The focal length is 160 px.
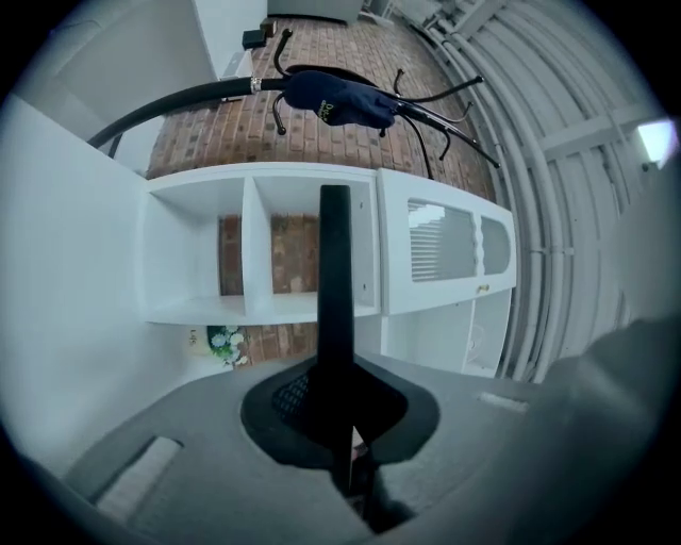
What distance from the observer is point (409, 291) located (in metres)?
0.310

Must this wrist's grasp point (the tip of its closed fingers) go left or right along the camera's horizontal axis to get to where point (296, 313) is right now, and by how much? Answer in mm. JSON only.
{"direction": "left", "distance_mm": 82}

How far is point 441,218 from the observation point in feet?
1.114

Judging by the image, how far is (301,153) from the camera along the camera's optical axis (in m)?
0.550

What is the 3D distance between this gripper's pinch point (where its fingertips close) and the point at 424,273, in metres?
0.286

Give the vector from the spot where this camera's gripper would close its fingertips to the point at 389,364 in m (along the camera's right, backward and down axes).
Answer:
(0.022, 0.028, 0.000)

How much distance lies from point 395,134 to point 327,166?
26.65 inches

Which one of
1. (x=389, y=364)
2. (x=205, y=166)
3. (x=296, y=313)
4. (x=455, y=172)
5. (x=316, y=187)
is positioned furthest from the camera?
(x=455, y=172)

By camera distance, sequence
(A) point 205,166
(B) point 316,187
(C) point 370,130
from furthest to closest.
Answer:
(C) point 370,130
(A) point 205,166
(B) point 316,187

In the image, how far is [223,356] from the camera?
1.153 feet

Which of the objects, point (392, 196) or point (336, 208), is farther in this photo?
point (392, 196)

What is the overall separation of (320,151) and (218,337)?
735 millimetres

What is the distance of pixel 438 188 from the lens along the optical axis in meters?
0.327

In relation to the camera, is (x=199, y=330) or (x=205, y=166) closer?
(x=199, y=330)

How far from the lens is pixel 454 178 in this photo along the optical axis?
2.408 feet

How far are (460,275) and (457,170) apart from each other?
83.0cm

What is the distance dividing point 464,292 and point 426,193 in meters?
0.268

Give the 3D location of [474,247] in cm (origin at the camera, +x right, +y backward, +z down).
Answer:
(38.7, -37.0, -6.7)

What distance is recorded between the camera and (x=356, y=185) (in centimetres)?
31.5

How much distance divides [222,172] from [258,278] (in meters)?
0.219

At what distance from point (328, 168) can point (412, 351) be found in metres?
0.740

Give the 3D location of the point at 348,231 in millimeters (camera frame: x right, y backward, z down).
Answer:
(7, -92, -23)

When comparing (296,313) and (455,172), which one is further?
(455,172)

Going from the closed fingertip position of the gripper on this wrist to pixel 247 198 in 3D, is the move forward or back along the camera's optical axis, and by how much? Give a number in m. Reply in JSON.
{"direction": "forward", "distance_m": 0.145}

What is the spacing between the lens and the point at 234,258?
52.6cm

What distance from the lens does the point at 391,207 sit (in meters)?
0.297

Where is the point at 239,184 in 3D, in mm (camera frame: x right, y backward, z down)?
(-193, -270, -173)
